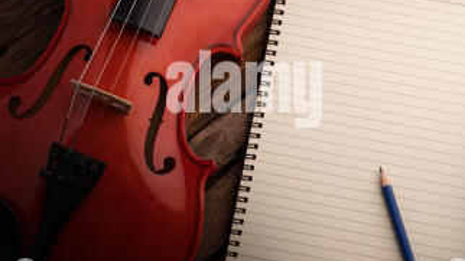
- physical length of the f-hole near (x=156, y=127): 3in.
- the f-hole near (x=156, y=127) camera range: 16in.
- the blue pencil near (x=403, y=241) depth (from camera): 17in.
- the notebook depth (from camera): 18in.
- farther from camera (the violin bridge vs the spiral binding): The spiral binding.
